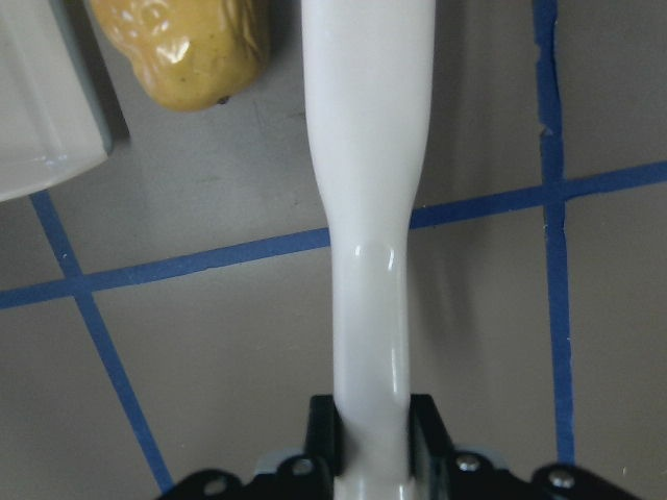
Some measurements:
Please tell me the depth of point (636, 151) as seen from the camera. [mm] Answer in JSON. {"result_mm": 217}
Length of the straight line joining point (353, 268) and point (408, 169) in mm? Answer in JSON. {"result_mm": 30}
Judging by depth only, is point (408, 169) nearer to the viewer than point (585, 168)? Answer in JSON. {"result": true}
Ranking point (177, 374) and point (353, 268) by distance from the camera, which comes out farther? Answer in JSON. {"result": "point (177, 374)"}
